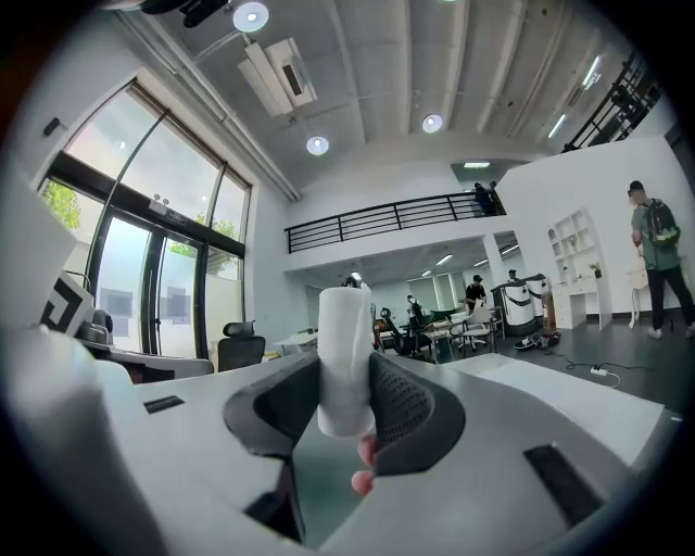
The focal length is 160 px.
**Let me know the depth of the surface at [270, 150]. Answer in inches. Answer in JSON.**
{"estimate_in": 145.7}

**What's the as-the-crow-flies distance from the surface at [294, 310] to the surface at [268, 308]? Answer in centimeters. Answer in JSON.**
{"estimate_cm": 113.6}

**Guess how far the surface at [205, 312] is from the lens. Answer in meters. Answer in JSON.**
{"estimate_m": 2.090}

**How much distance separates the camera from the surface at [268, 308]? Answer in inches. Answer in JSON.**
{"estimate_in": 128.0}

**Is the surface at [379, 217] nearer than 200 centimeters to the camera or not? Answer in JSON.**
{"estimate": false}

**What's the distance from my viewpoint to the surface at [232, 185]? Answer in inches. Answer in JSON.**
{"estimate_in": 118.5}

